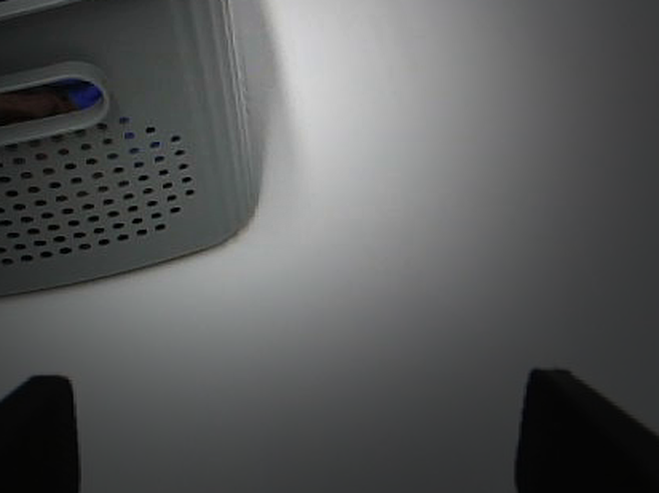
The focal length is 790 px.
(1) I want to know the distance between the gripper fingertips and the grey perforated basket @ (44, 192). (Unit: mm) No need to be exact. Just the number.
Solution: 294
